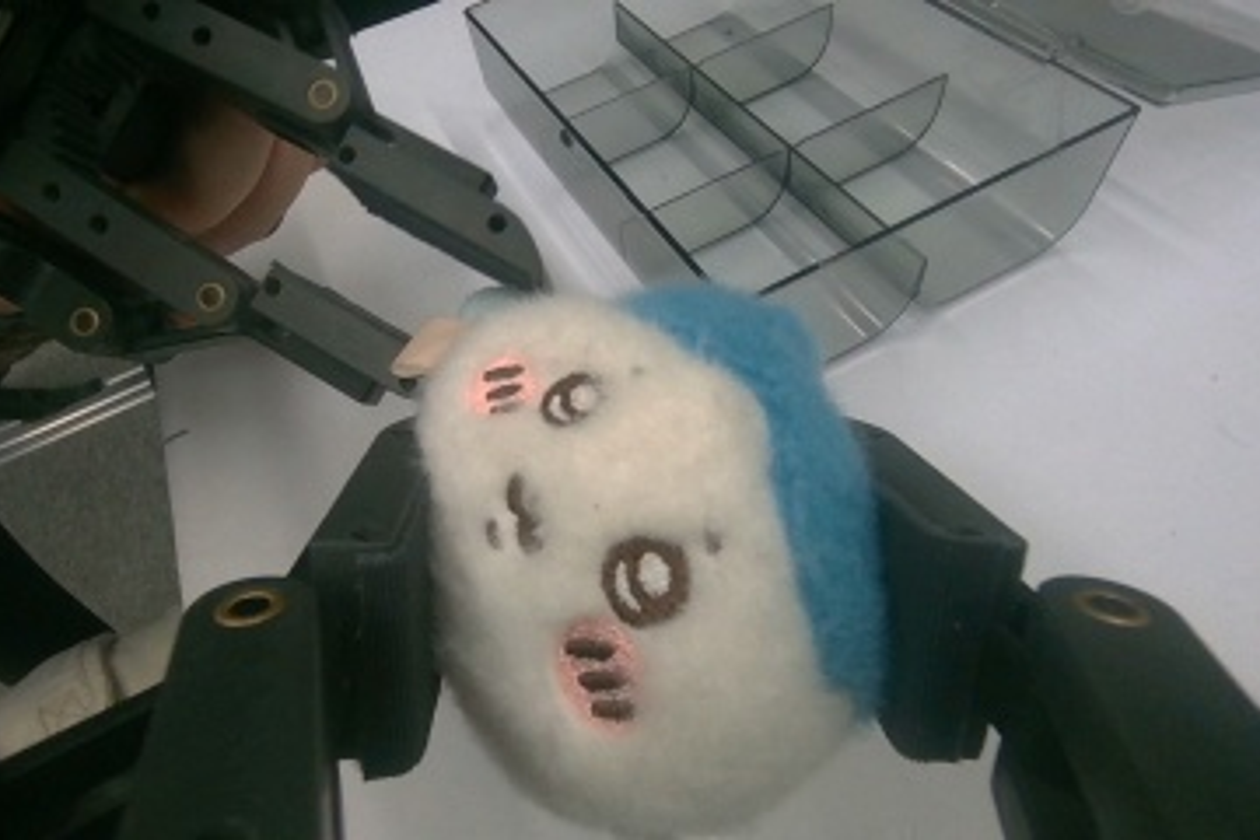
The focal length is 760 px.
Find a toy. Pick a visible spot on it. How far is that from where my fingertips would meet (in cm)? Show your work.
Where the fingertips would meet: at (605, 464), depth ≈ 11.2 cm
Toy: at (656, 568), depth ≈ 6.7 cm
Ahead = object depth − fingertip depth = 6.7 − 11.2 = -4.5 cm
Right of the fingertips ≈ 0.1 cm
Down from the fingertips ≈ 0.7 cm
Total distance = √(ahead² + right² + down²) = √((-4.5)² + 0.1² + 0.7²) = 4.6 cm
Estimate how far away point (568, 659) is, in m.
0.068
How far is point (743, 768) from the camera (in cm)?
6.7
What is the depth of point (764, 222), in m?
0.253
